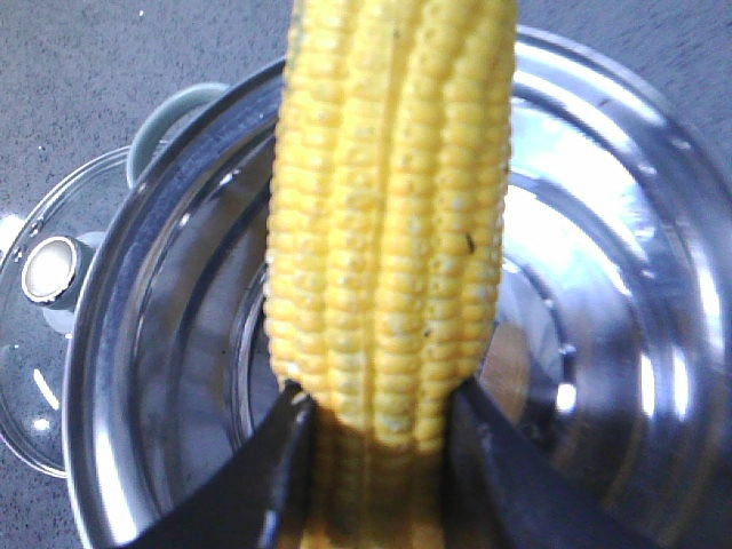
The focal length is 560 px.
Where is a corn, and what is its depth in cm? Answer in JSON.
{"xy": [392, 160], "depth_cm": 9.1}
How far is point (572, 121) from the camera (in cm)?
18.6
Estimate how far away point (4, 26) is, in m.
0.537
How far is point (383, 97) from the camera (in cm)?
9.0
